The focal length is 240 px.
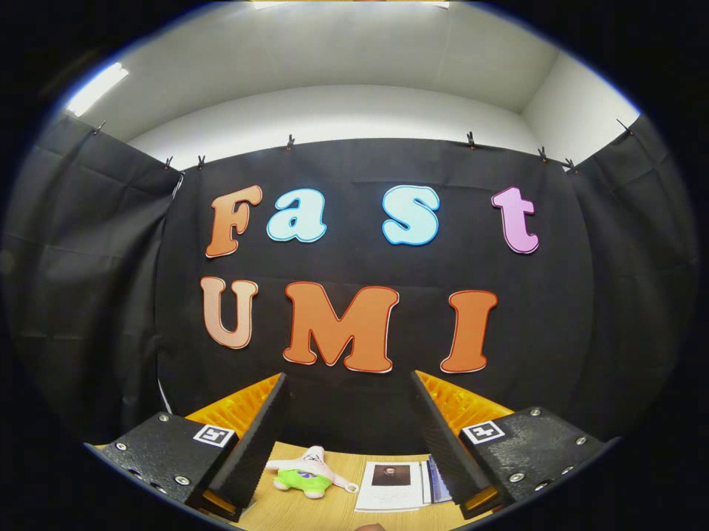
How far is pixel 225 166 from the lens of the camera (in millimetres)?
1083

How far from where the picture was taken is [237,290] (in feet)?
2.83

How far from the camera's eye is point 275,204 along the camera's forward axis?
0.94 meters

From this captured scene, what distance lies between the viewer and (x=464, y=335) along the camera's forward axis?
0.70m

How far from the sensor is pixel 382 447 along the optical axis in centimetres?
61.7

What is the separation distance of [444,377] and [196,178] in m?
1.64

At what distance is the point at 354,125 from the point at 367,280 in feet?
3.95

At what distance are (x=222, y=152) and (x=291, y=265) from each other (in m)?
1.08

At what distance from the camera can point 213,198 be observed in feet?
3.37

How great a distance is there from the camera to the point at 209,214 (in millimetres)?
1002

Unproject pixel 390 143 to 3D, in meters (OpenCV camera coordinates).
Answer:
(0.159, -0.619, 0.934)

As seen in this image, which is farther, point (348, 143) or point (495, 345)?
point (348, 143)

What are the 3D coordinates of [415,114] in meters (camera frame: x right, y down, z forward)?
(0.414, -1.176, 1.298)

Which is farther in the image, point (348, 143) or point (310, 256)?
point (348, 143)

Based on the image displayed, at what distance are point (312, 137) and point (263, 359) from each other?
1.30 metres

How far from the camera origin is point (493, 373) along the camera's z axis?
25.32 inches

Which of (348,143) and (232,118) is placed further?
(232,118)

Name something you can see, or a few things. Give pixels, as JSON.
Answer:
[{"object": "plush toy", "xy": [309, 474]}]
